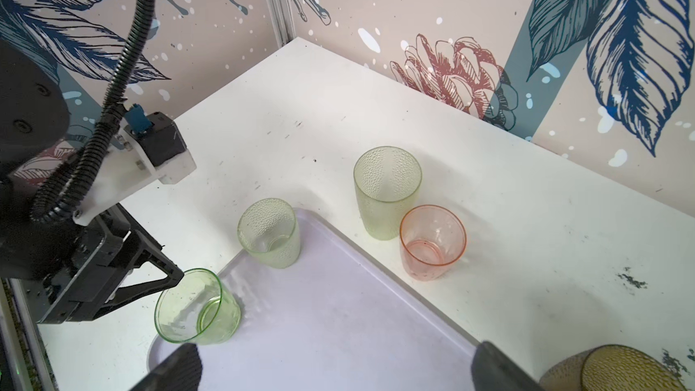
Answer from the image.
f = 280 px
1. how much the gripper must go left-right, up-down and front-back for touching the pale lavender plastic tray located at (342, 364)? Report lengths in millimetres.
Right: 8 millimeters, down: 222 millimeters, forward: 145 millimeters.
2. How close are the fingertips to the low pink translucent tumbler, distance-wise? Report lengths in millimetres.
290 millimeters.
